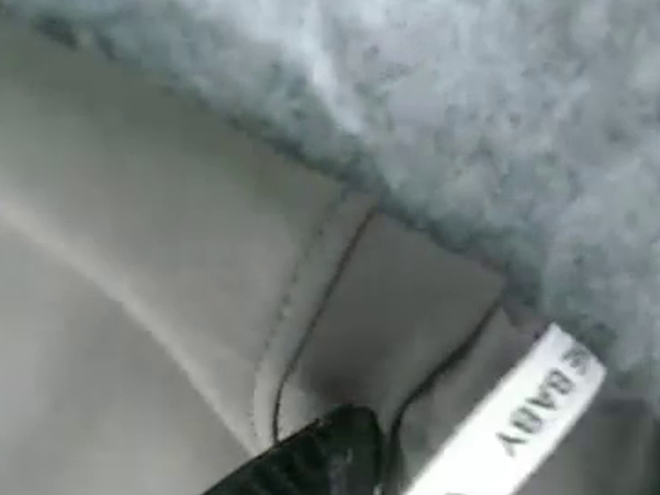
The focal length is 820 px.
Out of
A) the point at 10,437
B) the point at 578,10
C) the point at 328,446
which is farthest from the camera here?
the point at 10,437

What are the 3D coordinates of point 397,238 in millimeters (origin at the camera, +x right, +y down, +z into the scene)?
(9, -1, 108)

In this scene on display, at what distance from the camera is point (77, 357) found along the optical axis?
0.422 ft

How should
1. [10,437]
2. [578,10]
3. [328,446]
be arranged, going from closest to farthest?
1. [578,10]
2. [328,446]
3. [10,437]

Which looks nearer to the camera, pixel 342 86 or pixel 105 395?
pixel 342 86

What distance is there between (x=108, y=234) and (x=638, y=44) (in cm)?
6.8

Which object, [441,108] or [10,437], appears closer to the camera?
[441,108]

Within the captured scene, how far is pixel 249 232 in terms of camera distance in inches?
4.21

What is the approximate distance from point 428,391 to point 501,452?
0.046 ft

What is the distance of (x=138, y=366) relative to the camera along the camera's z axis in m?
0.13

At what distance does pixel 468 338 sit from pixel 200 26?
52mm

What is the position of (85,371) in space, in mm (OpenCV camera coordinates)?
(-37, 19, 130)

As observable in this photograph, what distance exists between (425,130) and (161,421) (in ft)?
0.21

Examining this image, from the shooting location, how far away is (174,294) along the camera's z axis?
0.11 metres

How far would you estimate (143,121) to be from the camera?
0.10 meters

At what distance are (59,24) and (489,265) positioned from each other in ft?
0.20

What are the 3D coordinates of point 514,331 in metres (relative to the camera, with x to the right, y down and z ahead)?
(0.025, 0.011, 0.108)

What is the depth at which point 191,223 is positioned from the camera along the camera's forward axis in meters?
0.11

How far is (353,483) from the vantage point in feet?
0.39

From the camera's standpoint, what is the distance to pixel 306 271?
0.11m

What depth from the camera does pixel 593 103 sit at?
97 millimetres
